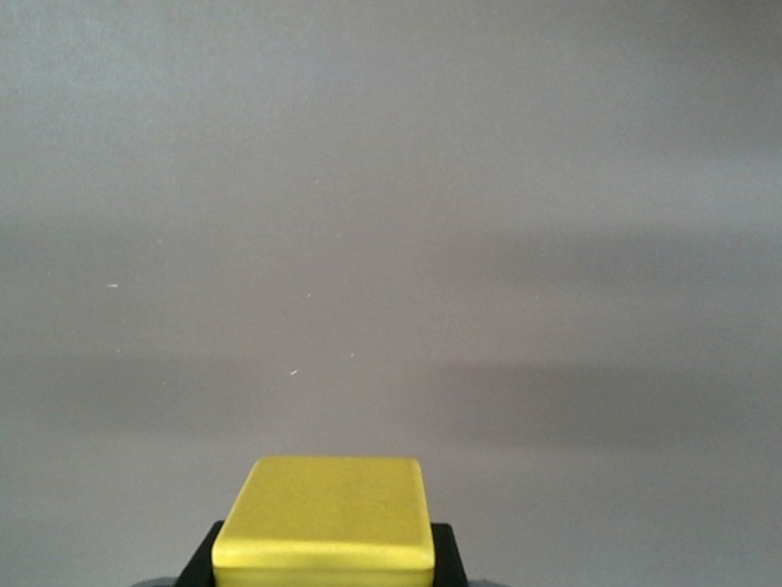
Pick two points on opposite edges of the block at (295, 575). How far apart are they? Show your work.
Physical span ~ 4.9 cm
Edge pixels: (215, 575), (433, 575)
Span in the image = 433 - 215 = 218 px
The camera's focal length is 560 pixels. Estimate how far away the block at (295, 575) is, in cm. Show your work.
Depth = focal length * physical span / span in the image = 560 * 4.9 / 218 = 12.6 cm
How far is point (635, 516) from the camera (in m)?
0.391
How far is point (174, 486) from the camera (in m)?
0.397
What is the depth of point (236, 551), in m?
0.123
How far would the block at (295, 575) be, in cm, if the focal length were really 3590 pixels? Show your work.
Depth = focal length * physical span / span in the image = 3590 * 4.9 / 218 = 80.7 cm
